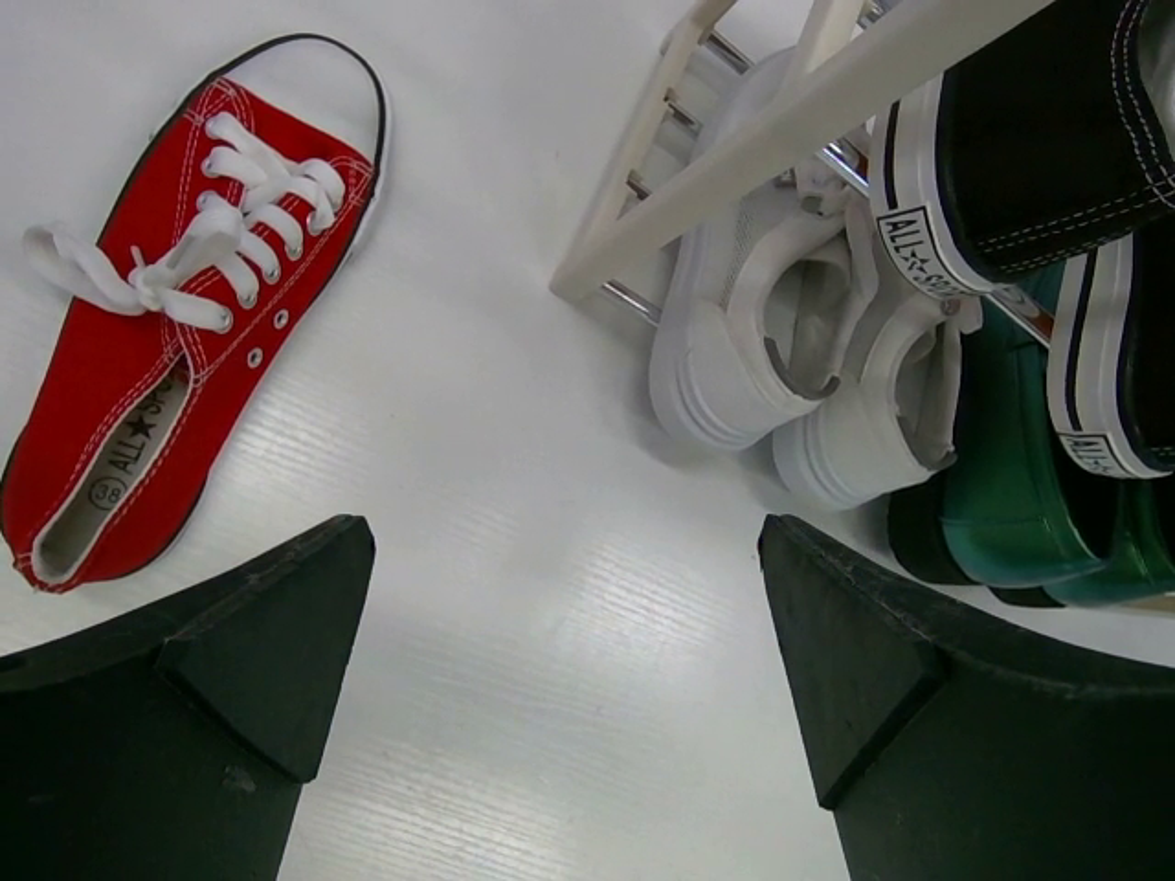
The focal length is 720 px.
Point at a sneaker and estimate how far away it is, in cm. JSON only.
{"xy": [757, 285], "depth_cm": 31.9}
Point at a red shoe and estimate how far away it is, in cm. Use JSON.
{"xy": [79, 494], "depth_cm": 24.0}
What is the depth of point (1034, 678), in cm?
6.5
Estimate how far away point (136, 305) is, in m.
0.247
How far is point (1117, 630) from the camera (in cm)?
57.8
